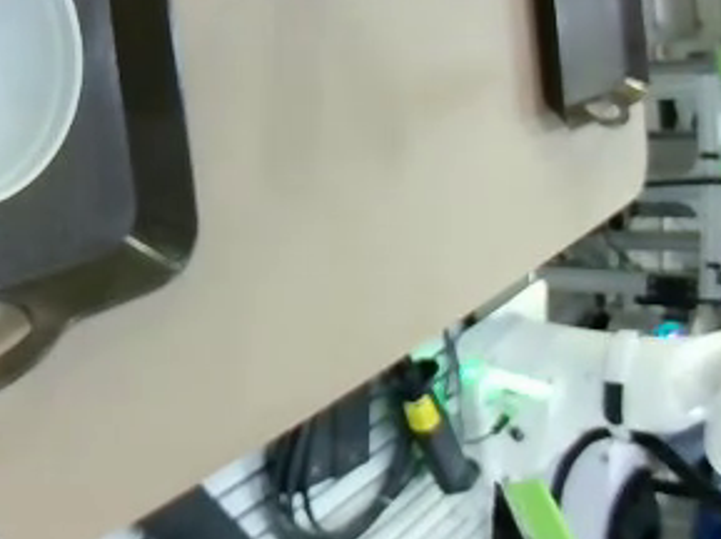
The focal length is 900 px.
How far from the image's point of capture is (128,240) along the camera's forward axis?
0.458 m

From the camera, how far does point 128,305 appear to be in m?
0.466

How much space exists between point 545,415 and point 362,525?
0.256 metres

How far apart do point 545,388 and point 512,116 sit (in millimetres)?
364

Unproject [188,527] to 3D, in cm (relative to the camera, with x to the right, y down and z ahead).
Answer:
(-13.1, 20.7, 69.3)

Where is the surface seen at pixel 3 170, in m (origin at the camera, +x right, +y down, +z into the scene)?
(-0.143, -0.039, 0.343)

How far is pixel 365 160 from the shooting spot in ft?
1.994

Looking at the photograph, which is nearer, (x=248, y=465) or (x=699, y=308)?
(x=248, y=465)

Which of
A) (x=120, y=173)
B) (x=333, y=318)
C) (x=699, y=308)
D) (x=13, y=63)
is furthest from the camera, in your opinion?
(x=699, y=308)

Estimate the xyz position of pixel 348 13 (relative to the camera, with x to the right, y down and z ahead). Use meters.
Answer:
(-0.005, -0.167, 0.580)

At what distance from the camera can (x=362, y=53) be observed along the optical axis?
1.957ft

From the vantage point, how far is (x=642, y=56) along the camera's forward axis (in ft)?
3.132

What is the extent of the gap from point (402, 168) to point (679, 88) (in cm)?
133.4

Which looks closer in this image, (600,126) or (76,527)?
(76,527)

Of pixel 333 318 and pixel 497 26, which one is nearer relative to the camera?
pixel 333 318

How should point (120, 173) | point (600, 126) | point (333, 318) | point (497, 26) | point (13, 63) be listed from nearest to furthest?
point (13, 63) < point (120, 173) < point (333, 318) < point (497, 26) < point (600, 126)

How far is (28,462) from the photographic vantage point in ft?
1.394

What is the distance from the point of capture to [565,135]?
850 mm

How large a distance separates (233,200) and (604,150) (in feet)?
1.793

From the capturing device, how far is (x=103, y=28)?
0.425 m

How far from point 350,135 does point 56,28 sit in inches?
10.76

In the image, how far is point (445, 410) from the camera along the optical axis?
3.021 ft

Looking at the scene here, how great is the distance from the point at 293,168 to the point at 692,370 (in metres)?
0.559
